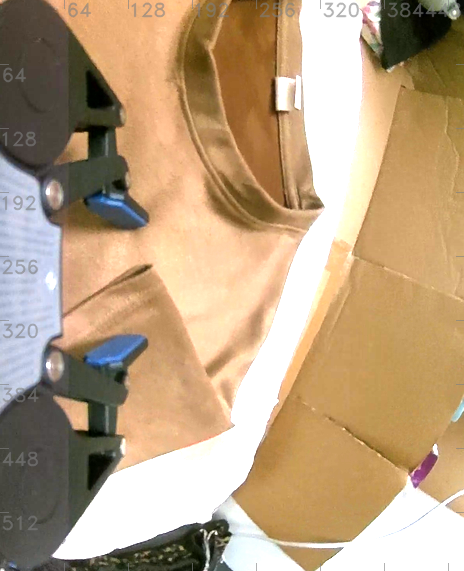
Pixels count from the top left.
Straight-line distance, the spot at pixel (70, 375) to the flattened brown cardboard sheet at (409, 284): 0.373 m.
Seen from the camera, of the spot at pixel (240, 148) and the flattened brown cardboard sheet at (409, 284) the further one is the flattened brown cardboard sheet at (409, 284).
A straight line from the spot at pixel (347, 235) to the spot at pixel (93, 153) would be 0.333 m long.
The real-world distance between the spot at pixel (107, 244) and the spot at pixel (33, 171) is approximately 0.097 m.
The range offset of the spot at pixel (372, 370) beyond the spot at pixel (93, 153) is 0.251 m.
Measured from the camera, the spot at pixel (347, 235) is 0.351 m away.
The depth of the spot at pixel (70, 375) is 0.063 m.
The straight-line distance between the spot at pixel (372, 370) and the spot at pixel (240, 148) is 0.309 m.
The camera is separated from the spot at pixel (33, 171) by 0.049 m.
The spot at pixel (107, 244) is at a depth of 0.144 m.
